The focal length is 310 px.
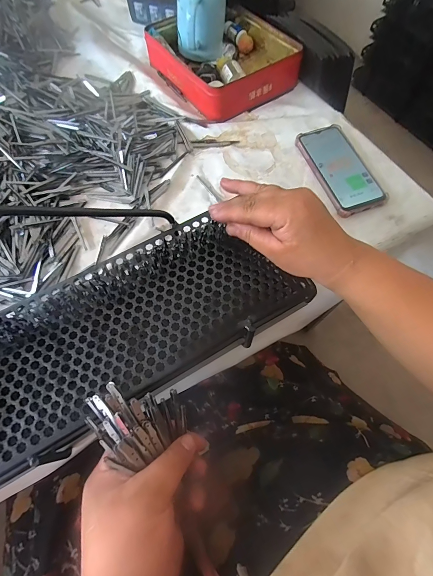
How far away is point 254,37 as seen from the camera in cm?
60.9

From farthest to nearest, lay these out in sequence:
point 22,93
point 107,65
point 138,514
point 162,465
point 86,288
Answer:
point 107,65
point 22,93
point 86,288
point 162,465
point 138,514

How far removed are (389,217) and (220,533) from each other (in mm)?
438

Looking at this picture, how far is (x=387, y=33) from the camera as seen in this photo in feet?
3.82

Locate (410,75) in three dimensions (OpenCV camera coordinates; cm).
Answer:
(74.0, -81.2, 117.4)

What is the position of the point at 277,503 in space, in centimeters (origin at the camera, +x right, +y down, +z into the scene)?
(4.8, 17.2, 24.5)

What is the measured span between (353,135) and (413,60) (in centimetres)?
99.9

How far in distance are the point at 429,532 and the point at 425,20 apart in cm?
146.5

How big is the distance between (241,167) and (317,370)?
13.00 inches

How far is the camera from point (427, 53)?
42.47 inches

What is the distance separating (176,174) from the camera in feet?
1.56

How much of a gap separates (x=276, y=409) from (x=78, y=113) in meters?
0.54

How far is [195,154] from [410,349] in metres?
0.41

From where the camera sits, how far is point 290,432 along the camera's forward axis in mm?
306

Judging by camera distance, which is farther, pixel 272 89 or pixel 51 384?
pixel 272 89

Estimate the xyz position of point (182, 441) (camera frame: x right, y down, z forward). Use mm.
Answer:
(-28, 127, 253)

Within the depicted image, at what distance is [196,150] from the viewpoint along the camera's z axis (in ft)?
1.65

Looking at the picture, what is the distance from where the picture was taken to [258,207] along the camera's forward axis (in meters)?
0.28

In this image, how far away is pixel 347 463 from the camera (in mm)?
262

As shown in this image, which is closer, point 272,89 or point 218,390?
point 218,390

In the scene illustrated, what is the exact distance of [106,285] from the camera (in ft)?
1.06

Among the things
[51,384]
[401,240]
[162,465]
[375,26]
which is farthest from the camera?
[375,26]
